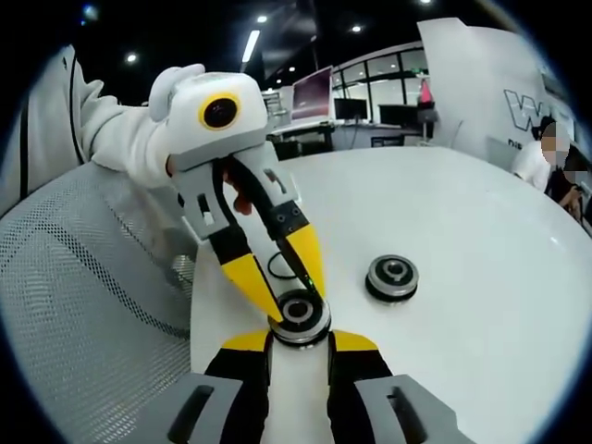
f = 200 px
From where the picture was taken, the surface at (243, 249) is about 11.5 cm away.
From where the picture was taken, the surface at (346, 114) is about 221.4 cm away.
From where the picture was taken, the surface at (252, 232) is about 24.7 cm away.
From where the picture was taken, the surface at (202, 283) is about 17.8 cm away.
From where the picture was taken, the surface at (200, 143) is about 11.0 cm away.
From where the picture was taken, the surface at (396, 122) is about 247.8 cm away.
